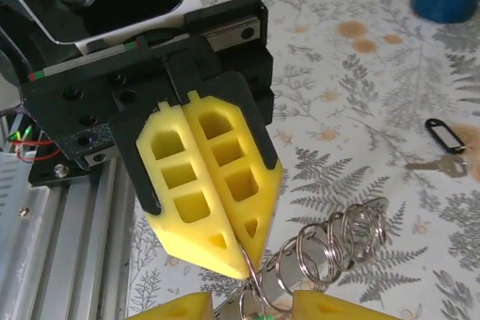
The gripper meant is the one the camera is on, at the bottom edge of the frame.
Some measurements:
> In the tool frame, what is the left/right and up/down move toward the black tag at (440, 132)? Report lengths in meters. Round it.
right: 0.19 meters and down: 0.05 meters
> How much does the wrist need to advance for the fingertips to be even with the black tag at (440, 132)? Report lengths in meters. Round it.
roughly 0.27 meters
